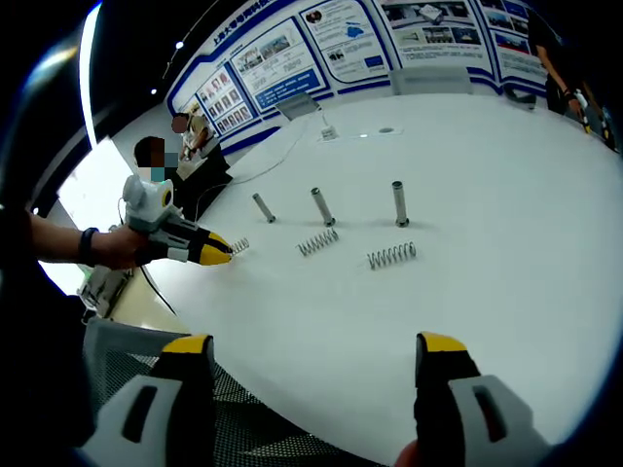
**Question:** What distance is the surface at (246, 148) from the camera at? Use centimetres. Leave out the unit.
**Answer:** 317.5

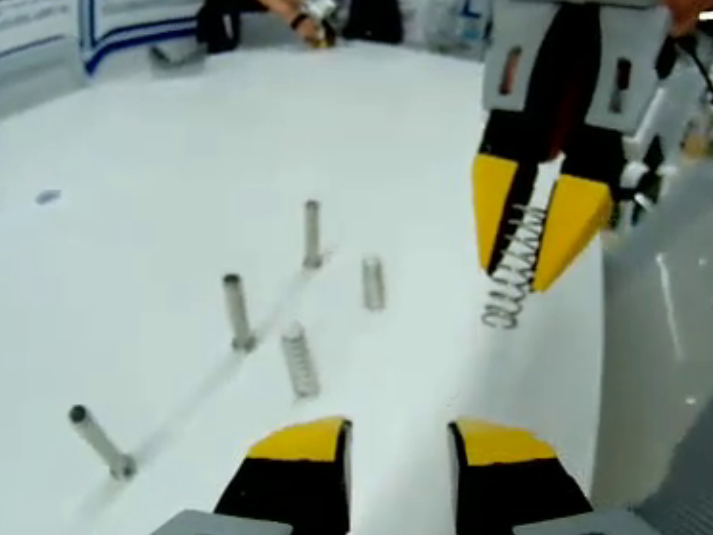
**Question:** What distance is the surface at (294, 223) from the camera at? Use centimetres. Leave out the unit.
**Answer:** 39.3

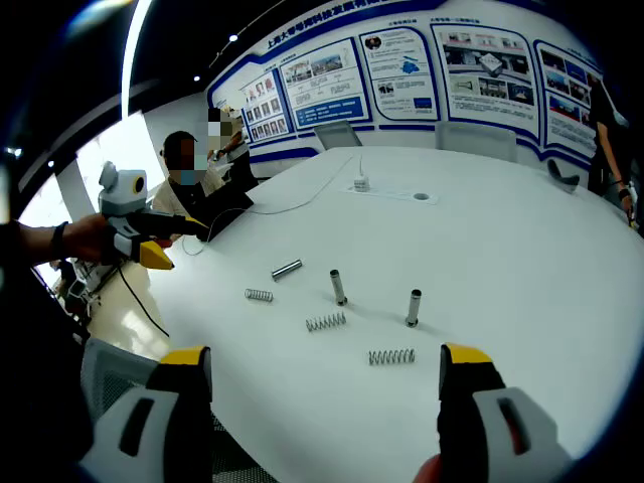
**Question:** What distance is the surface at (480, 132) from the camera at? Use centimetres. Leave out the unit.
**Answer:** 67.6

